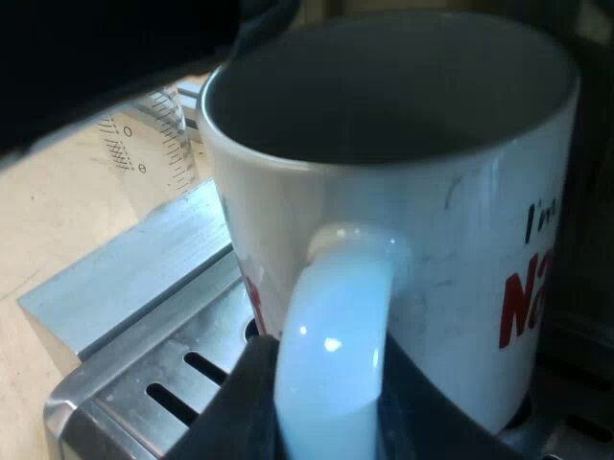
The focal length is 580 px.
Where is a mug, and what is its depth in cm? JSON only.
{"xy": [433, 220], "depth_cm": 10.5}
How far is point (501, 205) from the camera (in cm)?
10.9
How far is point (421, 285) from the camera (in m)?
0.114
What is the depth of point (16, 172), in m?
0.445
